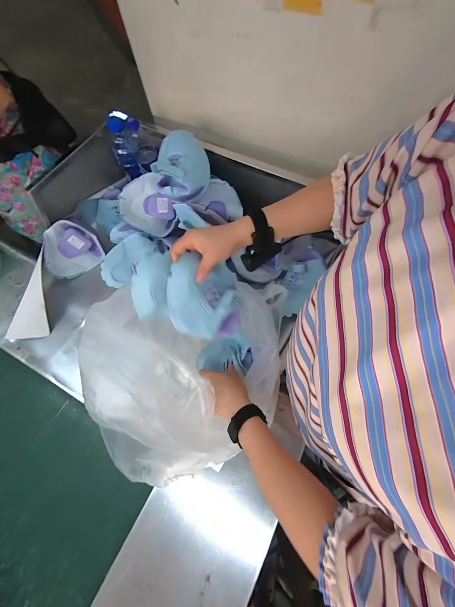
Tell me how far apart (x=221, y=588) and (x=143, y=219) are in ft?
2.553

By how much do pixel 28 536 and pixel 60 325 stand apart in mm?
449

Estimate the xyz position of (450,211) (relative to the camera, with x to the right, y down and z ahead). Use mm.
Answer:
(160, -66, 170)

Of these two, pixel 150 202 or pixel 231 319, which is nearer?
pixel 231 319

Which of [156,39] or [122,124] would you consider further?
[122,124]

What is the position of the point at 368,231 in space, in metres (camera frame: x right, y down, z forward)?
(0.135, -0.069, 0.226)

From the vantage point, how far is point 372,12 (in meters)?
0.338

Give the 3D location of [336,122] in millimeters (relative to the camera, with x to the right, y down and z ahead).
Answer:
(211, -351, 459)

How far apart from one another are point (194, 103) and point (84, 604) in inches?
42.61

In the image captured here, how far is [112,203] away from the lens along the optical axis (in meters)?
0.710

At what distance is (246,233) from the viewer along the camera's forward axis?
1.186 ft

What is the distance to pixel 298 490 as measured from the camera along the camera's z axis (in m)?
0.290

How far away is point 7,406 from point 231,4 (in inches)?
37.66

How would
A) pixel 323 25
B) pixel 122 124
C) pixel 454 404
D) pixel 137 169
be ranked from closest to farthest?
pixel 454 404
pixel 323 25
pixel 122 124
pixel 137 169

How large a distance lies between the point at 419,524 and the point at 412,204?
22.5 centimetres

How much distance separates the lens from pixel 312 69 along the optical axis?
41.2cm

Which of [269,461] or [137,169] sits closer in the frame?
[269,461]

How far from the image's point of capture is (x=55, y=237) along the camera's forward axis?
0.621 m

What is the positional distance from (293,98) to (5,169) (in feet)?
2.160

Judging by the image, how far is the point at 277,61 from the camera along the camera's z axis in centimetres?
44.2

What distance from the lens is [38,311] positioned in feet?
2.014

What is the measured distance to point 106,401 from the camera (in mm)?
383

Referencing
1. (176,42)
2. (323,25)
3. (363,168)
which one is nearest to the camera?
(363,168)
